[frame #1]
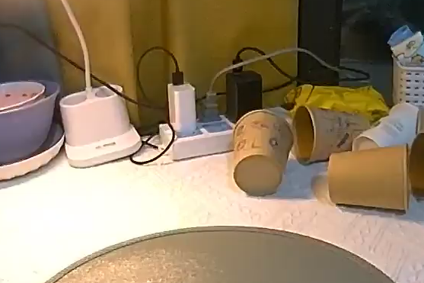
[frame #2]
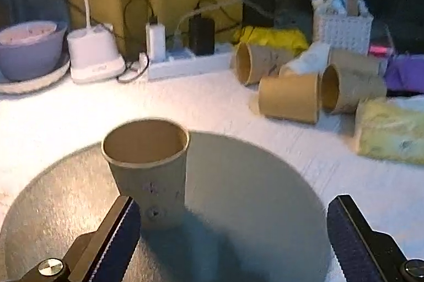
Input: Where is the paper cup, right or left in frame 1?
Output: right
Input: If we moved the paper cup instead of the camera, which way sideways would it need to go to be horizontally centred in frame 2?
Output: right
